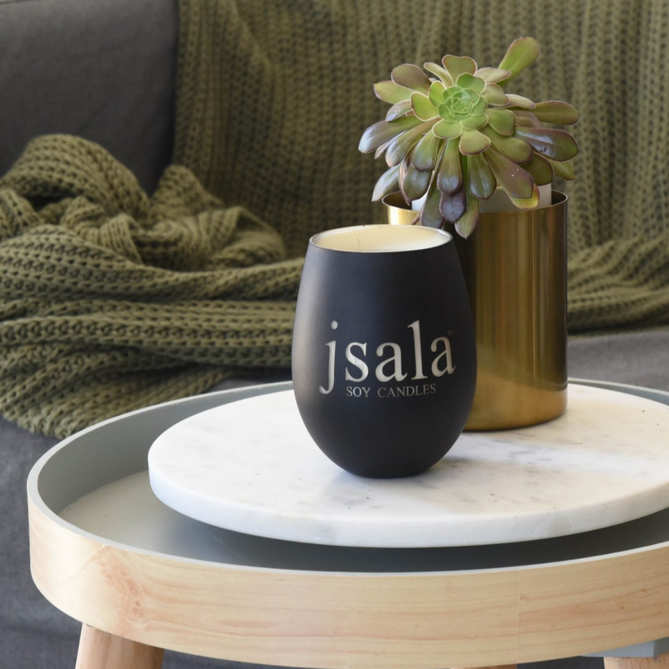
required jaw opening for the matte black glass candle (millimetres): 91
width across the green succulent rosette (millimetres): 118
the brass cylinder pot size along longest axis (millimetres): 120
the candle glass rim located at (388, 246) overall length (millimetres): 76
